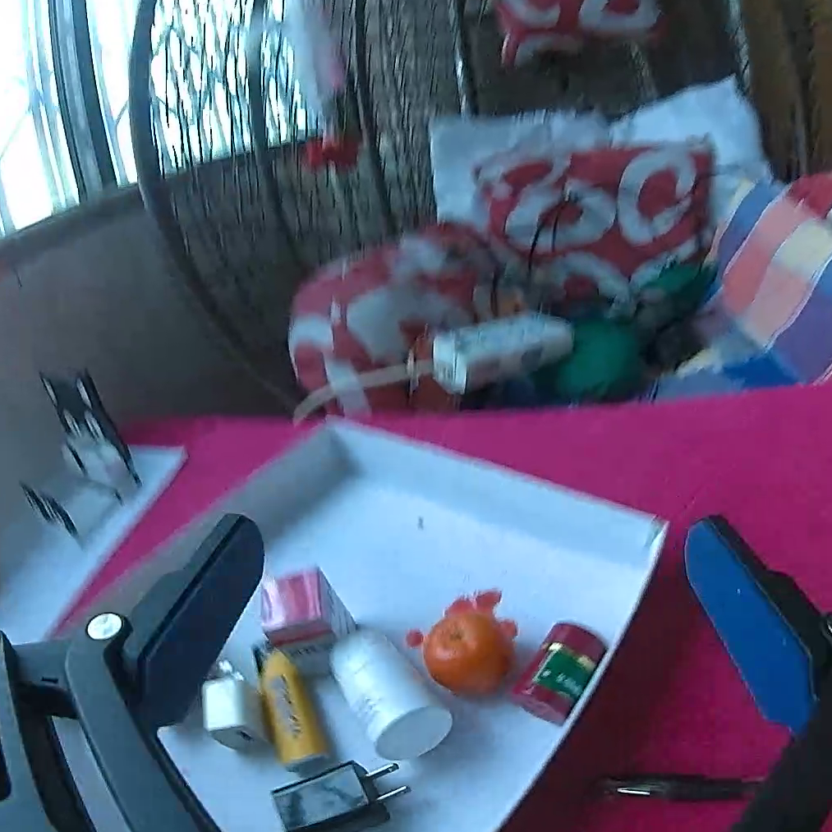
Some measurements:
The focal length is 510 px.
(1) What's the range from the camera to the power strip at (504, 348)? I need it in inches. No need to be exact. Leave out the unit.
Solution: 18
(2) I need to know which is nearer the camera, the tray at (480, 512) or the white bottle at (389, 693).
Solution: white bottle
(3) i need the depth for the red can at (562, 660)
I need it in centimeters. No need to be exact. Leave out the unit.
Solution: 19
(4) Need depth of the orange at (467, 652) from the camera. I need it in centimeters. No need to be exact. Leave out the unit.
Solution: 20
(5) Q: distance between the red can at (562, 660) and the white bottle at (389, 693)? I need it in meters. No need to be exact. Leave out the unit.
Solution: 0.07
